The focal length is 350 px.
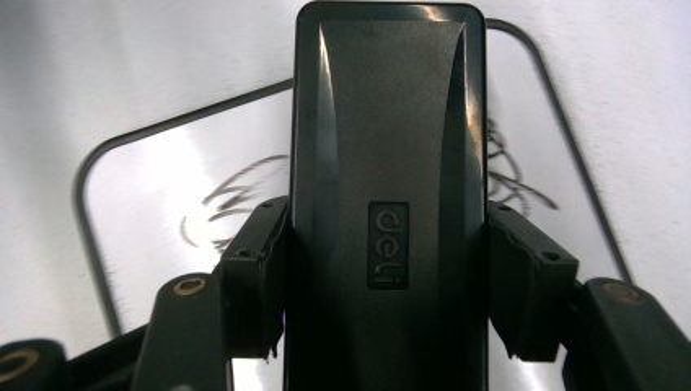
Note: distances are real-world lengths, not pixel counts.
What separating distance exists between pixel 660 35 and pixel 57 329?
0.742 feet

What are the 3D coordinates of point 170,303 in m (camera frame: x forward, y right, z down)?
(0.054, -0.027, 0.016)

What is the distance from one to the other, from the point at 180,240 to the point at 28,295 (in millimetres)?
52

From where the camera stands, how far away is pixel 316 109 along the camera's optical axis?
3.11 inches

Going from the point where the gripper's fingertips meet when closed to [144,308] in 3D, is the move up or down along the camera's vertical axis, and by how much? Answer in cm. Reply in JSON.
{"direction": "down", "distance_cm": 2.7}

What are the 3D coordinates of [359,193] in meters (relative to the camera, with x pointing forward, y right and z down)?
(0.077, 0.003, -0.001)

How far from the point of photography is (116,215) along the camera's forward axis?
0.370 feet

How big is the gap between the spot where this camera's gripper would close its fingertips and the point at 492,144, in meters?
0.048

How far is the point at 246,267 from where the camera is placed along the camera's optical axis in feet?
0.198

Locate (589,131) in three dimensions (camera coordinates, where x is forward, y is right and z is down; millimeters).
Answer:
(121, 84, -22)

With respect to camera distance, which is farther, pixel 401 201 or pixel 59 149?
pixel 59 149

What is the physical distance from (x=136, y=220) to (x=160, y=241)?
0.42 inches

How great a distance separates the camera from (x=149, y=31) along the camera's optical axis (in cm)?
12.0

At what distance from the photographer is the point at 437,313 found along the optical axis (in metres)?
0.076

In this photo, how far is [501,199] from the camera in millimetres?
115

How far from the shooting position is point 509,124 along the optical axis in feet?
0.384

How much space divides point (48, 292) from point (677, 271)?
206mm

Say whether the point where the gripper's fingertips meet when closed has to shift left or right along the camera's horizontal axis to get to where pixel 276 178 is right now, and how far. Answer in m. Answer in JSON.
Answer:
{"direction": "left", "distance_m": 0.031}

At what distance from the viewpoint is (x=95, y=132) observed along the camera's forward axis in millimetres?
117

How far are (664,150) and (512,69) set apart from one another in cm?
6.0

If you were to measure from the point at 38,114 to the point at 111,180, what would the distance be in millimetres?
35

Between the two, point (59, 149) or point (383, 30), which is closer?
point (383, 30)

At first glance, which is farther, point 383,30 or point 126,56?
point 126,56

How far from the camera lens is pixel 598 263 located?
0.374 feet

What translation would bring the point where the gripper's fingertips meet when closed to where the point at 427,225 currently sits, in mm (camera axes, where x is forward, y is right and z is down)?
(-35, 9, -2)
